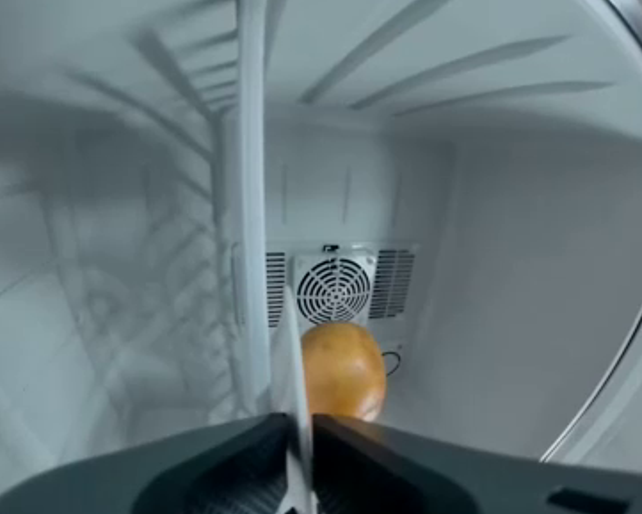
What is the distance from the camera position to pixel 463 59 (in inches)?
3.65

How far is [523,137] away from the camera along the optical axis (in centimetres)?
18.6

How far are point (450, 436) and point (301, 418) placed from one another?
0.28m

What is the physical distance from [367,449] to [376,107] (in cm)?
22.0

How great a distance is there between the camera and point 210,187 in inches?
8.72

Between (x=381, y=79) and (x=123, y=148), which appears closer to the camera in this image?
(x=381, y=79)

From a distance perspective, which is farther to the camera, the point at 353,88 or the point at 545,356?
the point at 545,356

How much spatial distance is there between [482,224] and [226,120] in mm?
256

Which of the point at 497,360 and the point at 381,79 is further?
the point at 497,360

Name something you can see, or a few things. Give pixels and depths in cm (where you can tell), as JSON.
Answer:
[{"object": "orange", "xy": [342, 370]}, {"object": "fan grille", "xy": [337, 290], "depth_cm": 28.0}, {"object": "plate", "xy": [255, 184], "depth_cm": 6.9}]

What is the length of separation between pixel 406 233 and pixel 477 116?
141 millimetres

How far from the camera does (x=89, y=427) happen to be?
170 millimetres

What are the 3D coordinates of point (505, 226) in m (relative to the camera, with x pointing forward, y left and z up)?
(0.223, -0.170, 0.031)

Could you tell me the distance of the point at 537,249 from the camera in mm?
193

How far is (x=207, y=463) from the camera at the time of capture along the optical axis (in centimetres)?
5.5

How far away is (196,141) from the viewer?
206mm

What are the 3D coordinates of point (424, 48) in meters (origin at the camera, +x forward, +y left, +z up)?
(0.091, -0.041, 0.083)

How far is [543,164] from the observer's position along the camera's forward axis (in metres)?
0.18
